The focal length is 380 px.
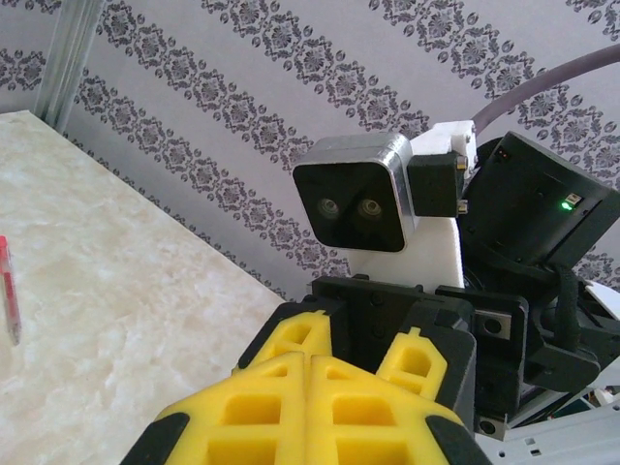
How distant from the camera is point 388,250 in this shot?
152 mm

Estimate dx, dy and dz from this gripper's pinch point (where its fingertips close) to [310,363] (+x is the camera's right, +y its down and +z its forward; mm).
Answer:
(1, -6, -9)

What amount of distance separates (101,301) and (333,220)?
409 millimetres

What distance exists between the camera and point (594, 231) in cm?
20.0

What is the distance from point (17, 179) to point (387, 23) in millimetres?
560

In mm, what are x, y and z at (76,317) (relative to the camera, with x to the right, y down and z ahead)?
(-257, 92, 427)

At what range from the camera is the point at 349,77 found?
1.855 ft

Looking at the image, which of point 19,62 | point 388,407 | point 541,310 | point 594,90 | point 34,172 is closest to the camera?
point 388,407

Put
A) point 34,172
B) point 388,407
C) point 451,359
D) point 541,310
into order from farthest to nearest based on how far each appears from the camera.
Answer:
point 34,172 → point 541,310 → point 451,359 → point 388,407

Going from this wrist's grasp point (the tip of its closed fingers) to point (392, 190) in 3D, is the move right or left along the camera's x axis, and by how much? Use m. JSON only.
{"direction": "right", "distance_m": 0.030}

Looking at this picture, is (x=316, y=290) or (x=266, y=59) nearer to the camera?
(x=316, y=290)

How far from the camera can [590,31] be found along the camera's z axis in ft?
1.57

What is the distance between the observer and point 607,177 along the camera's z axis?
21.16 inches

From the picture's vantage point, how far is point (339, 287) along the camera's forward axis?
0.549 feet

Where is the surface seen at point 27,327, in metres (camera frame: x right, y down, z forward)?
(-0.285, 0.095, 0.390)

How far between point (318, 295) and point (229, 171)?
533mm

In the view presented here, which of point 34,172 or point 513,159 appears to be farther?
point 34,172

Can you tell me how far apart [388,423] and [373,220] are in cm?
8.7

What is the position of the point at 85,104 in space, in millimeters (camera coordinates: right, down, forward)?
(-394, -238, 682)

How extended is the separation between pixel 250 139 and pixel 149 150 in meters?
0.20

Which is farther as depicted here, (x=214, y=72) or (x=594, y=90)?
(x=214, y=72)

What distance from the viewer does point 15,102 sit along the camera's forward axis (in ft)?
2.06

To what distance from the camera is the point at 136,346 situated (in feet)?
1.46

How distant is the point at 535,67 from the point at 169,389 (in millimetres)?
617

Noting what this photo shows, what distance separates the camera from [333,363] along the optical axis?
85 millimetres

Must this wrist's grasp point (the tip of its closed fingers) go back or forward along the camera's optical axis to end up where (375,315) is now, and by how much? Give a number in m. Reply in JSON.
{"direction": "forward", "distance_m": 0.067}

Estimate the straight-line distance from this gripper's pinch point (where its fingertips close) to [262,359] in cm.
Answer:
4.8
